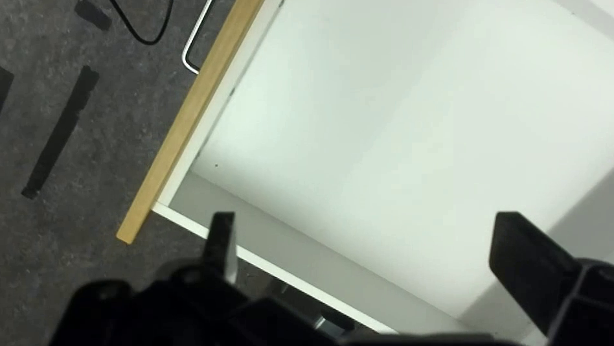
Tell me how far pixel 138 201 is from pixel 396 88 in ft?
1.03

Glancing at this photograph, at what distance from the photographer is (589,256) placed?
53.5 cm

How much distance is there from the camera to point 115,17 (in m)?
1.16

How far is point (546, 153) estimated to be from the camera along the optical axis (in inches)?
22.32

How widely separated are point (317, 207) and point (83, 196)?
3.413 ft

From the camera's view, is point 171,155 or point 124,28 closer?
point 171,155

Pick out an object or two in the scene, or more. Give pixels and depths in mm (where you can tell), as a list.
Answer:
- slim metal handle [199,22]
- drawer [403,98]: 549 mm

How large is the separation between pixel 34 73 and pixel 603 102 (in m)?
1.26

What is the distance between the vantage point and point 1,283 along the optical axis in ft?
5.19

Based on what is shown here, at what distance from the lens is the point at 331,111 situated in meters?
0.56

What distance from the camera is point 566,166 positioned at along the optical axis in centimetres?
57.2

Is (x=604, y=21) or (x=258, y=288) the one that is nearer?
(x=604, y=21)

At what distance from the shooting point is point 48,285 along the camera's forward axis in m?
1.59

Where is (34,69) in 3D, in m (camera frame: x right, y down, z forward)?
(-0.726, -0.278, 1.211)

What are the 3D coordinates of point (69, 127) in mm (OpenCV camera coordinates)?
(-669, -127, 1288)

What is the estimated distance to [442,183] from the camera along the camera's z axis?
0.59 metres

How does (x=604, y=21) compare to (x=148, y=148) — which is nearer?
(x=604, y=21)

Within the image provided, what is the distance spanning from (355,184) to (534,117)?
21.2 centimetres
